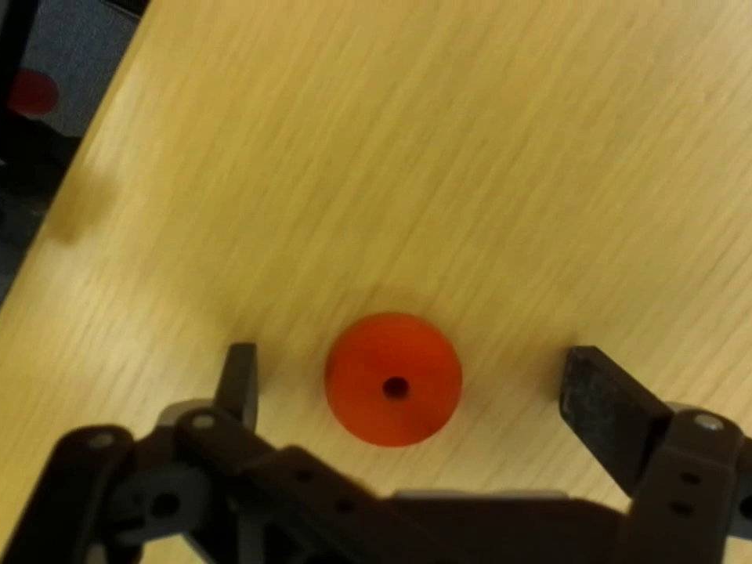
The estimated width of the orange disc at [393, 366] is four centimetres.
The orange disc at [393, 366] appears at a camera distance of fifteen centimetres.
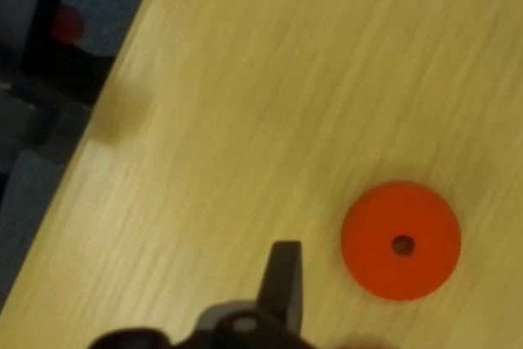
The orange disc at [399, 226] appears at a camera distance of nineteen centimetres.
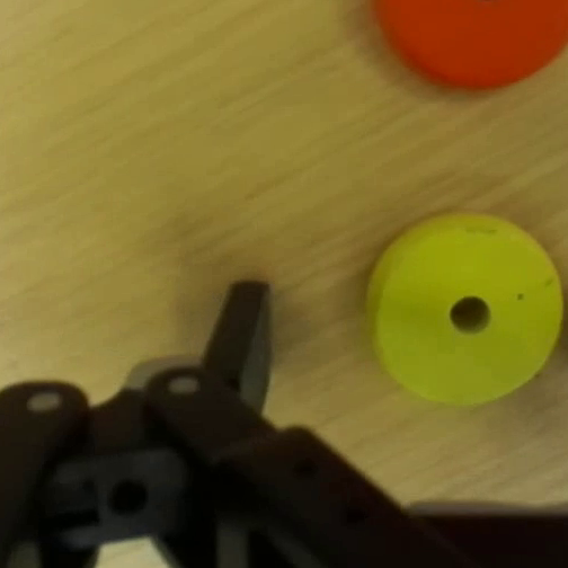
The round yellow block at [462, 302] appears at a camera distance of sixteen centimetres.
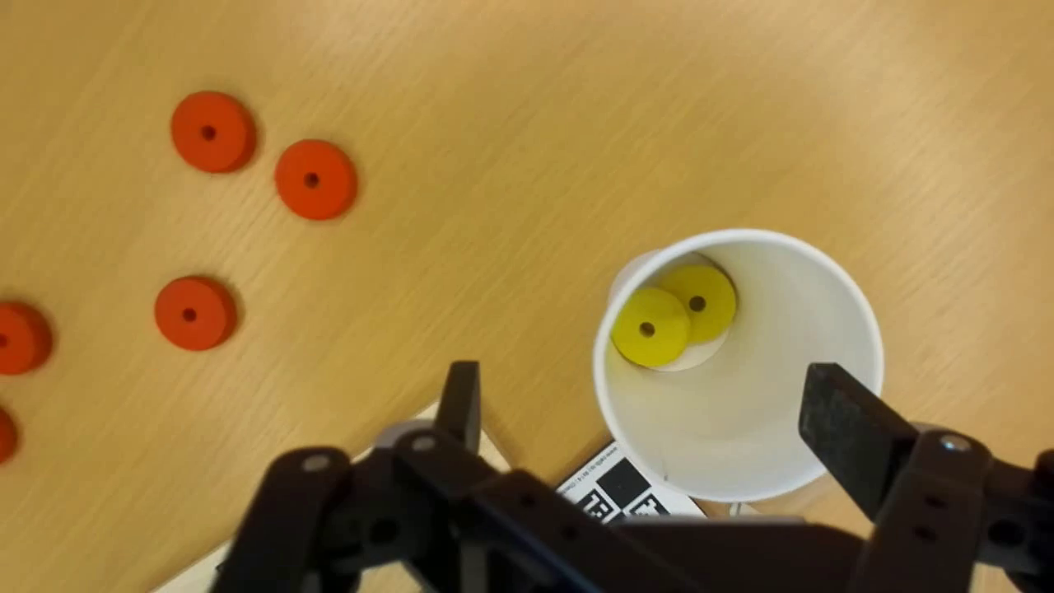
The round yellow block at [649, 332] appears at a camera distance of twenty-eight centimetres.
